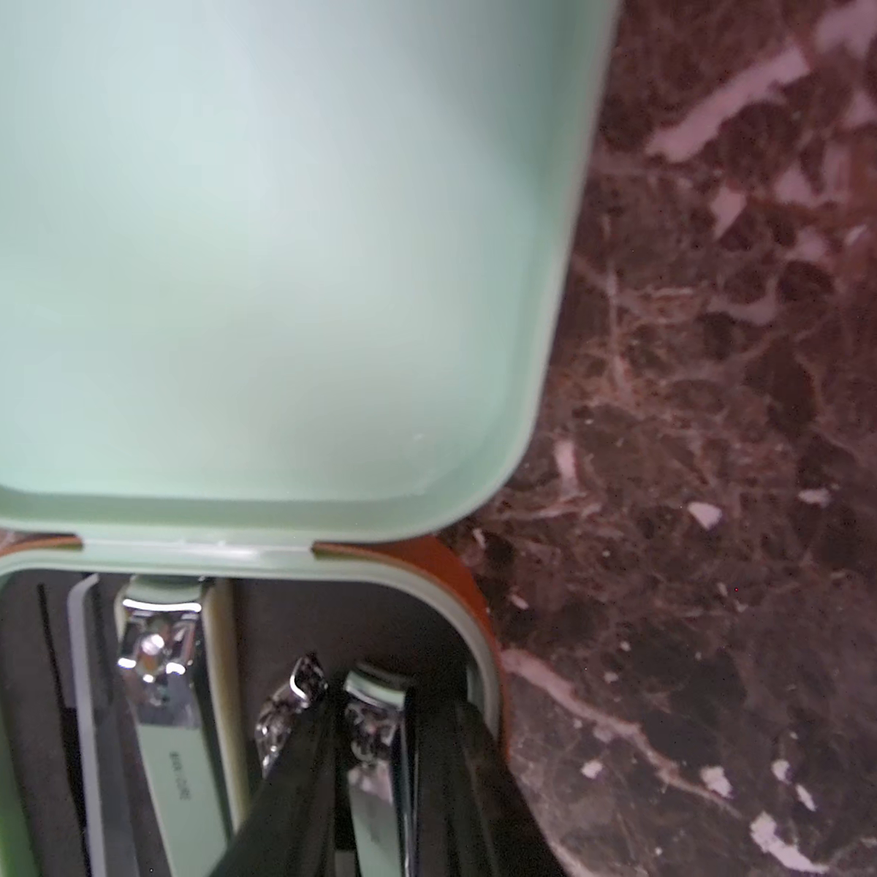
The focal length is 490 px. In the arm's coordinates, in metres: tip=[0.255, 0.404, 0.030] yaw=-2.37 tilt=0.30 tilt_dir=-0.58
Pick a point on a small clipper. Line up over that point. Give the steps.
Small clipper: pixel (381, 780)
Going straight down, the gripper lands at: (385, 731)
Error right in the image ≈ -0.001 m
Error up in the image ≈ -0.008 m
Image right, in the arm's axes = (cos(yaw), sin(yaw)) = (cos(-2.37), sin(-2.37)) = (-0.717, -0.697)
Image up, in the arm's axes = (-sin(yaw), cos(yaw)) = (0.697, -0.717)
Move = error right · image right + error up · image up = -0.001 · (-0.717, -0.697) + (-0.008) · (0.697, -0.717) = (-0.005, 0.006) m
Goal = tip + move = (0.255, 0.404) + (-0.005, 0.006) = (0.250, 0.410) m
Length of the move = √((-0.005)² + 0.006²) = 0.008 m
Lined up already (within 0.02 m)? 0.008 < 0.02, so yes
